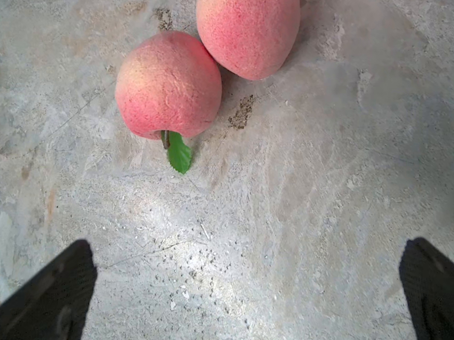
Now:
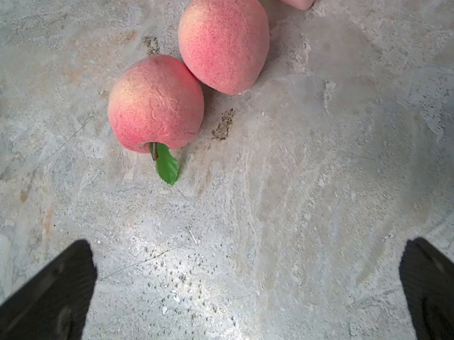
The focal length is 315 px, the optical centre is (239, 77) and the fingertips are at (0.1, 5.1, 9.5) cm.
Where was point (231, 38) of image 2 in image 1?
[259, 17]
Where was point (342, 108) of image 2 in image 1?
[378, 102]
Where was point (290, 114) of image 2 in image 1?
[317, 106]
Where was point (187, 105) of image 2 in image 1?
[204, 91]
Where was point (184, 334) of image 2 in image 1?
[193, 332]
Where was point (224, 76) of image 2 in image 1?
[248, 60]
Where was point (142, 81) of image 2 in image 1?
[154, 63]
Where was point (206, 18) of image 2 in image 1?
out of view
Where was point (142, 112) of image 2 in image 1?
[154, 98]
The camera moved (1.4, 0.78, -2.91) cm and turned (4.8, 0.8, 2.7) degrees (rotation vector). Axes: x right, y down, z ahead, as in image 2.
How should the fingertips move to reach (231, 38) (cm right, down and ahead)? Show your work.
In image 1: (259, 17)
Lens distortion: small
Without the rotation = (259, 17) rotated by (-4.8, -0.8, -2.7) degrees = (252, 43)
Shift in x = 252 − 231 = 21 px
Pixels from centre = 252 − 239 = 13 px
Depth = (focal length × move right − pixels from centre × move ahead) ÷ shift = (315 × 1.4 − 13 × (-2.91)) ÷ 21 = (441 − (-37.83)) ÷ 21 = 478.83 ÷ 21 = 22.8 cm
Right of the camera = (x − centre x) × depth ÷ focal length = (231 − 239) × 22.8 ÷ 315 = -0.6 cm
Down from the camera = (y − centre y) × depth ÷ focal length = (38 − 77) × 22.8 ÷ 315 = -2.8 cm
From the fingertips = (right, down, depth) − fingertips = (-0.6, -2.8, 22.8) − (0.1, 5.1, 9.5) = (-0.7, -7.9, 13.3) cm
Would closing now pinch that exact spot? no
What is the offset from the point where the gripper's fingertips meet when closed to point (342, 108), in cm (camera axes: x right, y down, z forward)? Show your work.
In image 1: (378, 102)
Lens distortion: small
Without the rotation = (378, 102) rotated by (-4.8, -0.8, -2.7) degrees = (376, 122)
Shift in x = 376 − 342 = 34 px
Pixels from centre = 376 − 239 = 137 px
Depth = (focal length × move right − pixels from centre × move ahead) ÷ shift = (315 × 1.4 − 137 × (-2.91)) ÷ 34 = (441 − (-398.67)) ÷ 34 = 839.67 ÷ 34 = 24.7 cm
Right of the camera ≈ 8.0 cm
Down from the camera ≈ 2.2 cm
From the fingertips = (right, down, depth) − fingertips = (8.0, 2.2, 24.7) − (0.1, 5.1, 9.5) = (7.9, -2.9, 15.2) cm
Would closing now pinch that exact spot? no
